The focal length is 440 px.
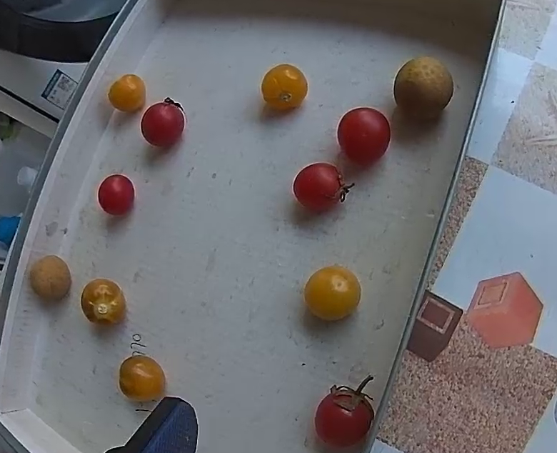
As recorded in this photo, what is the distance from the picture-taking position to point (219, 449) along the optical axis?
7.16 inches

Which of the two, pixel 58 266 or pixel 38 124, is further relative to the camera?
pixel 38 124

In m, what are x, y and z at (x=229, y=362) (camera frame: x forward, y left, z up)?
(0.189, 0.023, -0.059)

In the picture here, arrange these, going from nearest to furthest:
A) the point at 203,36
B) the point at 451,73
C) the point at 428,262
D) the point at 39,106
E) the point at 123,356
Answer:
the point at 428,262
the point at 451,73
the point at 123,356
the point at 203,36
the point at 39,106

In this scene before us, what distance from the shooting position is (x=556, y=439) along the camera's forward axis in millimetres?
136

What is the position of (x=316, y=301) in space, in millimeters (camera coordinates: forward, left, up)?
(167, -14, -29)

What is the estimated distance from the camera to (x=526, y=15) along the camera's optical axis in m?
0.183

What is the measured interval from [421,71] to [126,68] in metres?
0.182

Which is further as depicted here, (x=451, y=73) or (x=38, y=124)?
(x=38, y=124)

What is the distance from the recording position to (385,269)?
0.175 m

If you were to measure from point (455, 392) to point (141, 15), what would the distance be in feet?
0.893

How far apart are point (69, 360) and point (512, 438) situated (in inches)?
9.08

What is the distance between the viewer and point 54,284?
220 millimetres

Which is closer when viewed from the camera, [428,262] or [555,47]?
[428,262]

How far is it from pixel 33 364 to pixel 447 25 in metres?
0.302

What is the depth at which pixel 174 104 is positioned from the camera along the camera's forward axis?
0.220 m

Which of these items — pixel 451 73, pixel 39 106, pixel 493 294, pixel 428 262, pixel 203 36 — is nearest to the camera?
pixel 428 262

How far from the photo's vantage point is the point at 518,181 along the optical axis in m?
0.167

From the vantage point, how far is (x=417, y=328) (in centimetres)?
16.8

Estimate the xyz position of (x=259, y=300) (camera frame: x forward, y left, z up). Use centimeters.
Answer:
(19.0, 0.9, -3.2)

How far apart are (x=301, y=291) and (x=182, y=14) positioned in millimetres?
196

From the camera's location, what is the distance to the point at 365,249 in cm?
18.0

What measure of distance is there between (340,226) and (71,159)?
16.6cm
